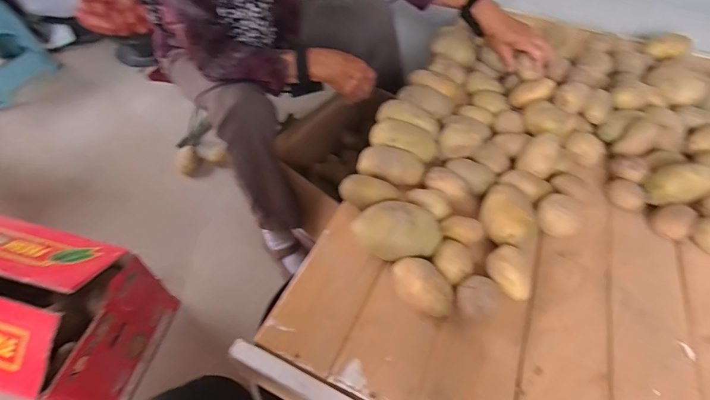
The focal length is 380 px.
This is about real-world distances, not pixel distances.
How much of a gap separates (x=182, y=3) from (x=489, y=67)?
0.609 metres

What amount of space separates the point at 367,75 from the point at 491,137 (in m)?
0.271

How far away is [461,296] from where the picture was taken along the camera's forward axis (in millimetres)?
474

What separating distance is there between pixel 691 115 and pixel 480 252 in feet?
1.882

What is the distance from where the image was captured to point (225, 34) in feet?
2.369

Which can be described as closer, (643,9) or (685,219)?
(685,219)

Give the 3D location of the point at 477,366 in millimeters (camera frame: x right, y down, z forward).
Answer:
(144, 197, 451)

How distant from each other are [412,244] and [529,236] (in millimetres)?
174

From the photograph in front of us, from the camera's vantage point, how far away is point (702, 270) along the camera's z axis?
553 millimetres

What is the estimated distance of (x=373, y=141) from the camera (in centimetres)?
65.4

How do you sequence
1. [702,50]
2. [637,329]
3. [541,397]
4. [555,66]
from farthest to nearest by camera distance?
[702,50] > [555,66] > [637,329] > [541,397]

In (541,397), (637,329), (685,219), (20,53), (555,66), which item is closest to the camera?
(541,397)

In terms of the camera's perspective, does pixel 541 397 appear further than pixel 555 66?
No

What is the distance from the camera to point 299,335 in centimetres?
45.7

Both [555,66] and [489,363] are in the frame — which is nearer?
[489,363]

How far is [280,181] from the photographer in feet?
2.823

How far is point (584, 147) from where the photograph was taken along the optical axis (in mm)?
675

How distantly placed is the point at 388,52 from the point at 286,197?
47.6 cm

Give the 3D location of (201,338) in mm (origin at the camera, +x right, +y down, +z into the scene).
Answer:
(-369, 334, 921)

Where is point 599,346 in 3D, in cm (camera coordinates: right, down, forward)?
(31.0, 18.5, 48.4)

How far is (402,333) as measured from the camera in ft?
1.546

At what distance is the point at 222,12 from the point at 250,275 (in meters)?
0.609

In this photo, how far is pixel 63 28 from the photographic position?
1476 millimetres
